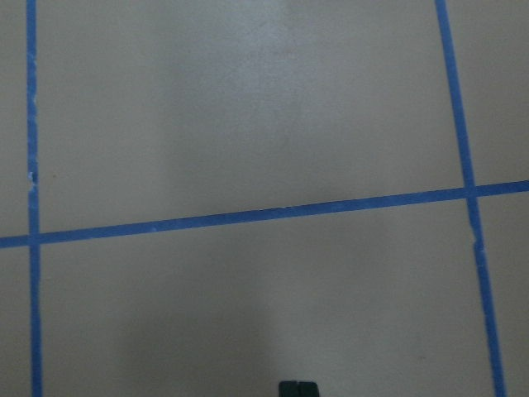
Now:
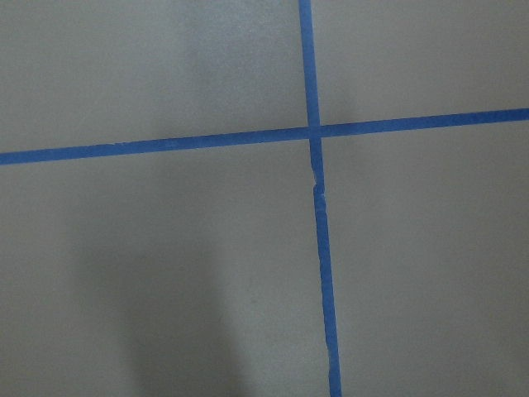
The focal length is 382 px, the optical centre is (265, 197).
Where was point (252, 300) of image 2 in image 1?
[419, 356]
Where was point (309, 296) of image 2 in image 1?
[475, 351]
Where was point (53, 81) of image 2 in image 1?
[228, 152]
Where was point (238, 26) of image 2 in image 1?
[392, 99]
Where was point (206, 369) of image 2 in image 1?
out of view
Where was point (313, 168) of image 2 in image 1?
[470, 225]
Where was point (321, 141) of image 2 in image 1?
[476, 200]
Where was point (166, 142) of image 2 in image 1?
[331, 204]
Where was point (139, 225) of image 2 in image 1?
[307, 282]
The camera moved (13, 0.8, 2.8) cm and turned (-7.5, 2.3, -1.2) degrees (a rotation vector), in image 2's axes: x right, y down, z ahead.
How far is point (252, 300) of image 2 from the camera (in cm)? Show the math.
Same point in image 1: (419, 356)
Lens distortion: small
Without the rotation = (419, 356) rotated by (7.5, -2.3, 1.2) degrees = (393, 301)
Disparity in x = 393 − 252 = 141 px
Pixels from centre = 393 − 265 = 128 px
Depth = (focal length × move right − pixels from centre × move ahead) ÷ disparity = (382 × 13 − 128 × 2.8) ÷ 141 = (4966 − 358.4) ÷ 141 = 4607.6 ÷ 141 = 32.7 cm
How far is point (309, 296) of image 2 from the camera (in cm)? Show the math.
Same point in image 1: (475, 351)
Lens distortion: small
Without the rotation = (475, 351) rotated by (7.5, -2.3, 1.2) degrees = (445, 297)
Disparity in x = 445 − 309 = 136 px
Pixels from centre = 445 − 265 = 180 px
Depth = (focal length × move right − pixels from centre × move ahead) ÷ disparity = (382 × 13 − 180 × 2.8) ÷ 136 = (4966 − 504) ÷ 136 = 4462 ÷ 136 = 32.8 cm
